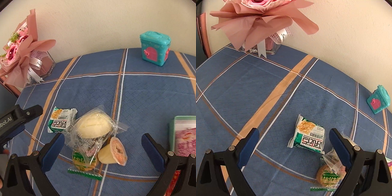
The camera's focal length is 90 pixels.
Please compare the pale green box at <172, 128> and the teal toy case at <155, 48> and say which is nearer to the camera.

pale green box

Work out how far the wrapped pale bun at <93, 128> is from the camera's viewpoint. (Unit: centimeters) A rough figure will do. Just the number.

13

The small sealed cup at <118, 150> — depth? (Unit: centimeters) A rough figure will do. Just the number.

12

